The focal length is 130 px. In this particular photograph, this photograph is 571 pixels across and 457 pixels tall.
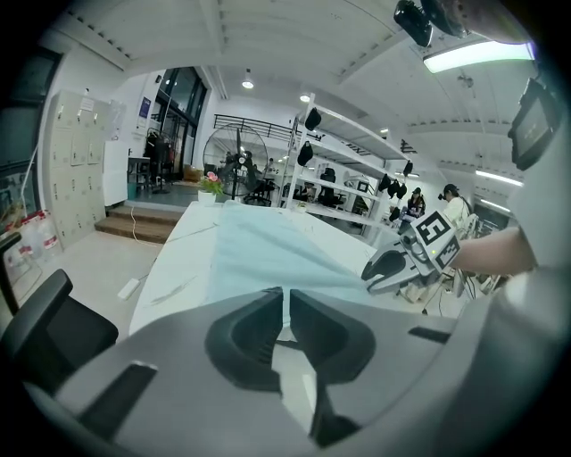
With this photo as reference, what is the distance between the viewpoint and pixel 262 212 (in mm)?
679

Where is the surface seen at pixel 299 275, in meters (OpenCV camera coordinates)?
(0.027, 0.095, 0.245)

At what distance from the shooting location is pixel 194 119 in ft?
14.03

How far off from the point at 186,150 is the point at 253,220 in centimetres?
641.0

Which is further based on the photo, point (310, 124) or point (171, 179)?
point (171, 179)

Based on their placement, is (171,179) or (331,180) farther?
(171,179)

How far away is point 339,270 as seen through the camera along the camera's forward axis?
1.016 ft

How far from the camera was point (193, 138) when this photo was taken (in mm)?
4759

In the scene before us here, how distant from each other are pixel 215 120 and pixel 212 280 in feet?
27.82

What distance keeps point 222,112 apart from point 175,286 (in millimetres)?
8515

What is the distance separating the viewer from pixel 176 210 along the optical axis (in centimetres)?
182.1

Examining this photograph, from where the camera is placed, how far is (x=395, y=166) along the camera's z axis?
217.8cm

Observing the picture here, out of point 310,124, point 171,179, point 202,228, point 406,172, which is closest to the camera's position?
point 202,228

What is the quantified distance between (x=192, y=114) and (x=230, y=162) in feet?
18.93

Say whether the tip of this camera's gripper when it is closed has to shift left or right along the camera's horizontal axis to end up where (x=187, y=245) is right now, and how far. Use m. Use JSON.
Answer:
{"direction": "left", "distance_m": 0.235}

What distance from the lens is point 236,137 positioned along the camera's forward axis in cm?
121.5

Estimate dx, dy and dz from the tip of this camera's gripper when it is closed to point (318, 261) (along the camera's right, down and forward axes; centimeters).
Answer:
(7.9, 3.9, 22.4)

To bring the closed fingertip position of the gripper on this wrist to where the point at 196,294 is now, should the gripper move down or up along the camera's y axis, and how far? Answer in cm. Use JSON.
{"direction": "down", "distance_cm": 5.0}

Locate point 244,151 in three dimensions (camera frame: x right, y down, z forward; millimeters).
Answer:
(-452, -815, 1340)

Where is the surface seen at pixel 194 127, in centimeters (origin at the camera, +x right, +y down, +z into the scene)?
(-406.9, -439.4, 453.8)

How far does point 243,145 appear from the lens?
4.330 feet

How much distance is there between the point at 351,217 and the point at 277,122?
7.05 m

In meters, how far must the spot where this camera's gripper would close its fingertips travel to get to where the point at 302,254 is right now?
0.24

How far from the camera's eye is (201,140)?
16.310ft

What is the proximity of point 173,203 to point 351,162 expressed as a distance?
9.809 ft

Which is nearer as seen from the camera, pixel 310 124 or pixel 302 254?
pixel 302 254

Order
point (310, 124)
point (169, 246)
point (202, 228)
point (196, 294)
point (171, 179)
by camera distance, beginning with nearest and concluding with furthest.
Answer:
1. point (196, 294)
2. point (169, 246)
3. point (202, 228)
4. point (310, 124)
5. point (171, 179)
